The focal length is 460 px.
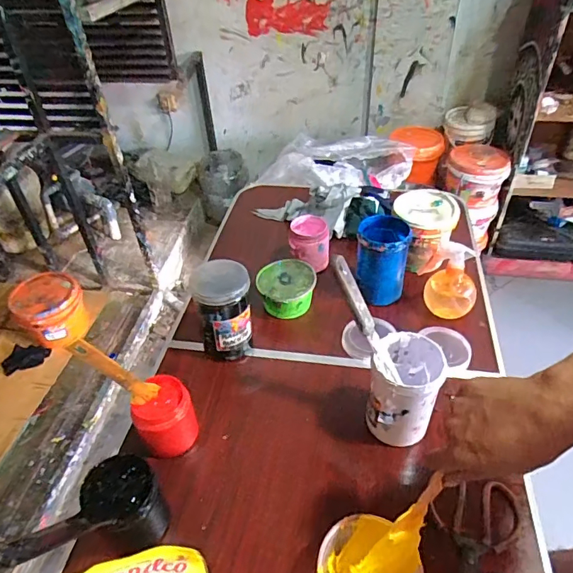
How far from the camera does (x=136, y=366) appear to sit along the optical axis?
5.367 ft

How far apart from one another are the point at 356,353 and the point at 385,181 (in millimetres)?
979

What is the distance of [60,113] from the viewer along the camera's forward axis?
1.358 m

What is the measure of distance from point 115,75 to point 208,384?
1585mm

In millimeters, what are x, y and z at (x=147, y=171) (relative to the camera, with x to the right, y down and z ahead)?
(-618, -509, 2021)

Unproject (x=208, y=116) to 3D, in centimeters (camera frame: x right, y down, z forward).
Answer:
(-37.2, -80.5, 216.3)

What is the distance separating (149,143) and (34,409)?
139.2 centimetres

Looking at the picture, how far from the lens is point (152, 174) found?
2.041m

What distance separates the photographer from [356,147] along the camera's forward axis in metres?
1.761

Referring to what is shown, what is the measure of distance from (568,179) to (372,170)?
763 millimetres

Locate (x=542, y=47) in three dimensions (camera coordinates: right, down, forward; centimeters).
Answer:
(82.7, -77.2, 147.4)

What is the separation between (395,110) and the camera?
195.9 cm

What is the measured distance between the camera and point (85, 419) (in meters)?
1.416

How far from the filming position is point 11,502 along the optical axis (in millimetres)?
1224

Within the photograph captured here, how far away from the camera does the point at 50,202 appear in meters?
1.858

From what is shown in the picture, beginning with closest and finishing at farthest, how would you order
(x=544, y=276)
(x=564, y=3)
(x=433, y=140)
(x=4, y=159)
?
(x=564, y=3) → (x=4, y=159) → (x=433, y=140) → (x=544, y=276)

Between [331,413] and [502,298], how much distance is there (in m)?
1.569

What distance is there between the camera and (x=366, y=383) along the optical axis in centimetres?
74.8

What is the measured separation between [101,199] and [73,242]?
0.729 feet

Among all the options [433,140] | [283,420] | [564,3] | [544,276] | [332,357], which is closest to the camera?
[283,420]

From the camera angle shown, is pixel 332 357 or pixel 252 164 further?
pixel 252 164

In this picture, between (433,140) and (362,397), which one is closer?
(362,397)
